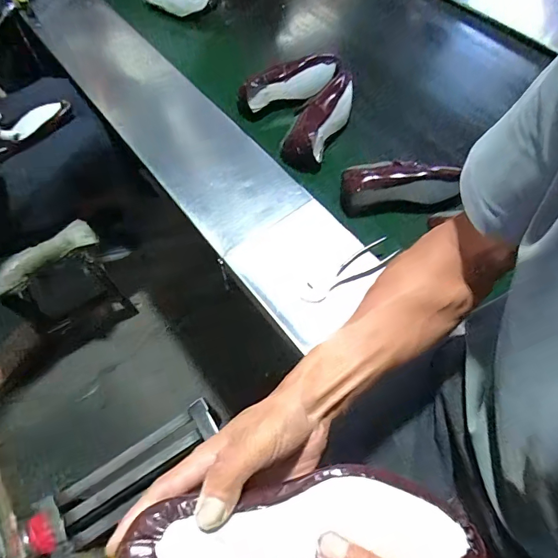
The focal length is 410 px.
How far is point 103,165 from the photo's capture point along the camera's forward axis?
46.42 inches

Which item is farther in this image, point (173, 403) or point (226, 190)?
point (173, 403)

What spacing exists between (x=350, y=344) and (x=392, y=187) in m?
0.52

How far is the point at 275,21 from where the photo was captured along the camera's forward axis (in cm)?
155.6

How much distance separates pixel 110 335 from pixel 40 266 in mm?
485

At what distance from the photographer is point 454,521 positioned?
0.32 m

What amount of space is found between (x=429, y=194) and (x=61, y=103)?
35.03 inches

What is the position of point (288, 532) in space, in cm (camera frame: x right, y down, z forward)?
(0.7, 17.2, 28.0)

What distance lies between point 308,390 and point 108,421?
122.1cm

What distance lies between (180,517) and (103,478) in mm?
902

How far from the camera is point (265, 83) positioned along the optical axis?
962 millimetres

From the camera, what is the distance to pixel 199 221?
82.9 centimetres

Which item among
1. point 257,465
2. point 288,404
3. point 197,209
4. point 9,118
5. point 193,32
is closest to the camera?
point 257,465

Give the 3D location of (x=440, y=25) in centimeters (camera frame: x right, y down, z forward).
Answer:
(41.1, -64.4, 105.1)

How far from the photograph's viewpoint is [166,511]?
0.28m

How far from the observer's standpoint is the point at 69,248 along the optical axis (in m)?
1.09

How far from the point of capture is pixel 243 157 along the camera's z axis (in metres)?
0.89

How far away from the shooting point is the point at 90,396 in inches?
53.76

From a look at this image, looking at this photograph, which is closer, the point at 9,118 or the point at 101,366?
the point at 9,118

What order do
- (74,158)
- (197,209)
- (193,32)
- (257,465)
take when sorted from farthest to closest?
(193,32), (74,158), (197,209), (257,465)

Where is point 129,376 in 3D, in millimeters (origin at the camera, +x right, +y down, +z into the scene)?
(-511, 332, 1410)

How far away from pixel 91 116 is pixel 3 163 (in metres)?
0.23

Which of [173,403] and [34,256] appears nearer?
[34,256]
